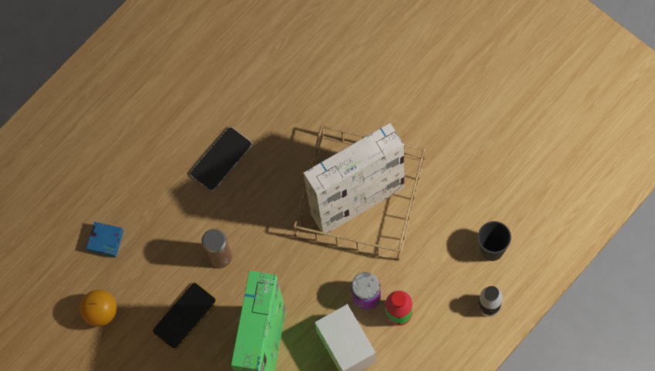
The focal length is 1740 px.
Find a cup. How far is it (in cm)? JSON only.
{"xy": [493, 239], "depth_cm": 378.1}
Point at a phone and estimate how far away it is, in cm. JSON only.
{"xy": [184, 315], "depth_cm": 375.7}
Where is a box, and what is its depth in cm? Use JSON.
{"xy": [345, 341], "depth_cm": 363.6}
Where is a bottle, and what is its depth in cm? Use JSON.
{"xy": [490, 301], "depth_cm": 363.8}
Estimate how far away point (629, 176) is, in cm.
381.6
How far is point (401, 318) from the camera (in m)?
3.67
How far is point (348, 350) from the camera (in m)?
3.63
